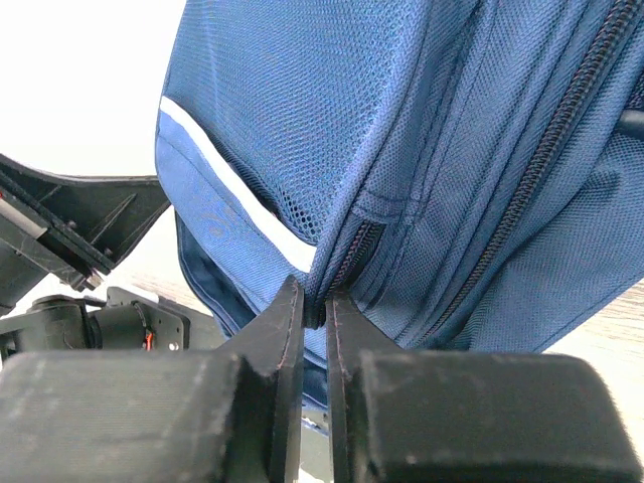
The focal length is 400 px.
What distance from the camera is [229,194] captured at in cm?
18.3

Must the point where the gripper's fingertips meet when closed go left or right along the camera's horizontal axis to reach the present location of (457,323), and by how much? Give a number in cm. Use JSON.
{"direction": "right", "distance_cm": 5.6}

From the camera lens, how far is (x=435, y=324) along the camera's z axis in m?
0.15

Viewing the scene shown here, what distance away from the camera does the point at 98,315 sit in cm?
45.5

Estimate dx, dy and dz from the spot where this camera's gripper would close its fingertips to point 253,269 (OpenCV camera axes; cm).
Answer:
(-2.9, -0.5, 2.8)

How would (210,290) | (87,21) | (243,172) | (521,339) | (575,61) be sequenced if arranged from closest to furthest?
(575,61) < (521,339) < (243,172) < (210,290) < (87,21)

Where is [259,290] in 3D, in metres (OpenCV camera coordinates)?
(-0.028, 0.022, 0.174)

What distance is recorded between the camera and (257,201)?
16.2cm

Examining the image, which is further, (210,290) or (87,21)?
(87,21)

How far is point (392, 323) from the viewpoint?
0.487 feet

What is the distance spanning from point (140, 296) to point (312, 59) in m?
0.47

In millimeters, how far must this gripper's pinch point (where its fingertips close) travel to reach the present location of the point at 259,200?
45

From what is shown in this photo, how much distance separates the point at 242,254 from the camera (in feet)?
0.60

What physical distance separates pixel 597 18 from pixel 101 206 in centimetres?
28.0

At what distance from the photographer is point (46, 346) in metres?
0.39

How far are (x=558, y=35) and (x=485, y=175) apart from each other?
1.58 inches

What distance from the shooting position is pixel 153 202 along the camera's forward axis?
0.29 m

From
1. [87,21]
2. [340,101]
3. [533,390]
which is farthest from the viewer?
[87,21]

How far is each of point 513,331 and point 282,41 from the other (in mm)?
141

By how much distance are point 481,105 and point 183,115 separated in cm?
16.3

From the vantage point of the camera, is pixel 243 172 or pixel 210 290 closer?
pixel 243 172

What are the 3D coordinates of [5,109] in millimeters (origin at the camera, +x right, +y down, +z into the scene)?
(-483, -201, 593)

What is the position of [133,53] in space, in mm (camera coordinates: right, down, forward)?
(-240, -236, 492)

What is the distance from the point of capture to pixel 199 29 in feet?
0.65

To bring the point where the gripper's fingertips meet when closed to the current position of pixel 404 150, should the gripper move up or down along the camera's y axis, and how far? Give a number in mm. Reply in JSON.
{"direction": "up", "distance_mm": 43}

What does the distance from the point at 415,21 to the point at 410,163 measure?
0.04 m

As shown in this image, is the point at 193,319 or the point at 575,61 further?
the point at 193,319
